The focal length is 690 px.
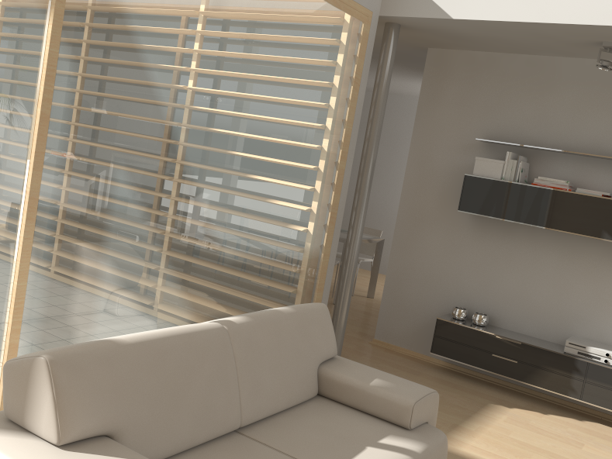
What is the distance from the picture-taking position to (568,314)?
17.9 ft

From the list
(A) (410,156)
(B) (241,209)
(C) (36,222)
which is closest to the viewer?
(C) (36,222)

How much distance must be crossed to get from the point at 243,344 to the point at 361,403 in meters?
0.73

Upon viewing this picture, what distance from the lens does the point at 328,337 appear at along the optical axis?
3537mm

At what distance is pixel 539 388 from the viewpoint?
18.3 ft

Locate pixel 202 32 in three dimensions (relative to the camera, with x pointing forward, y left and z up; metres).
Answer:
(3.55, 0.54, 1.02)

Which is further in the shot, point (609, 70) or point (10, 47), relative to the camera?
point (609, 70)

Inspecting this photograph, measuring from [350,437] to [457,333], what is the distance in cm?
280

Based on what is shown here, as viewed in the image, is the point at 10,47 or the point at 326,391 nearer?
the point at 10,47

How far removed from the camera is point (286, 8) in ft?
13.5

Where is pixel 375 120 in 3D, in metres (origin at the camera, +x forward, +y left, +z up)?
(5.32, -0.53, 0.84)

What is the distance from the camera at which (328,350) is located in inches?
138

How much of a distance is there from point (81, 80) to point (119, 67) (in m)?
0.22

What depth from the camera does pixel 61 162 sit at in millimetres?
2984

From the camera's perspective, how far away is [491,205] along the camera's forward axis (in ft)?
17.9

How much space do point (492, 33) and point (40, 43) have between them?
3.40m

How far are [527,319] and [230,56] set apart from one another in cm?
333

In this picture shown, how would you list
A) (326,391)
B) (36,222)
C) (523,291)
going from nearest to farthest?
(36,222)
(326,391)
(523,291)

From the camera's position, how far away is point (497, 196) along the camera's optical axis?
5429mm

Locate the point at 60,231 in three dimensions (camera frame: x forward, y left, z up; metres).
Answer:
(3.06, 1.09, -0.01)

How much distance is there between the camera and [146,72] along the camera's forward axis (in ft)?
10.8

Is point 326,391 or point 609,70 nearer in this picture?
point 326,391

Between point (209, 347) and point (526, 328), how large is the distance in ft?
11.8
